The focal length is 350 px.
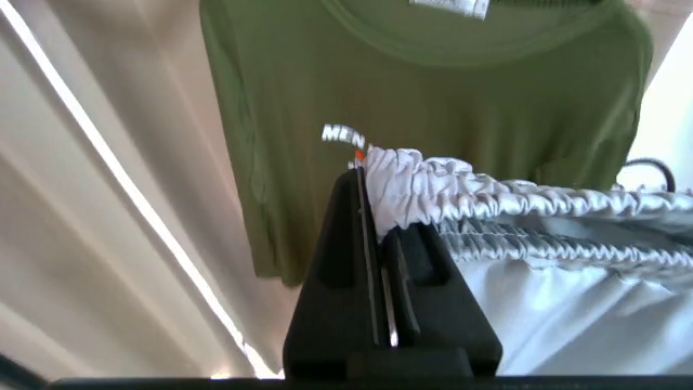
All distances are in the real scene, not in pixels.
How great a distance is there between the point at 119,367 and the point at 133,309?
5.17 inches

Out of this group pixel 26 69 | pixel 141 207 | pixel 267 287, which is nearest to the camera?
pixel 26 69

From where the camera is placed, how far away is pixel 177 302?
68.1 centimetres

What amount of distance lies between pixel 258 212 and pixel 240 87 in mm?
222

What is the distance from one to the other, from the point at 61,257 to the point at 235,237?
0.256 meters

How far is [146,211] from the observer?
0.515m

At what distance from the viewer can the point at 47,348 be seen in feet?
1.816

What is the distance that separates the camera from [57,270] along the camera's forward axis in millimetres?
536

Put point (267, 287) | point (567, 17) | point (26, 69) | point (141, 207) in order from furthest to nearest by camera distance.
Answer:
point (267, 287) > point (141, 207) > point (26, 69) > point (567, 17)

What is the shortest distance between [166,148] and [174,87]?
0.084 m

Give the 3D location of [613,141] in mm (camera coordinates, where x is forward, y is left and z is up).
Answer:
(257, -201, 40)

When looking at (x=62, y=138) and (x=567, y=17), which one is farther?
(x=62, y=138)

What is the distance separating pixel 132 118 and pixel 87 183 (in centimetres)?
12.3

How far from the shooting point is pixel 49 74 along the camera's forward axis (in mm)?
357

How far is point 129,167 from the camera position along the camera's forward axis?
0.460 meters

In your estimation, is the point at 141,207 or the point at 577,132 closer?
the point at 577,132

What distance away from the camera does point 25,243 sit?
1.612ft

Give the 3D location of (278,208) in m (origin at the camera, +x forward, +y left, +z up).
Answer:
(0.569, 0.100, -0.021)

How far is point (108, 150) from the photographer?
437 millimetres

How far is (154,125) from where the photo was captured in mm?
459

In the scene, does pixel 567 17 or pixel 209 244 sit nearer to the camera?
pixel 567 17

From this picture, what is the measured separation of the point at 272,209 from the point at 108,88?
0.274 m

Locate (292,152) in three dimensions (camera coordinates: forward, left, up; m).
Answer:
(0.470, 0.064, 0.058)
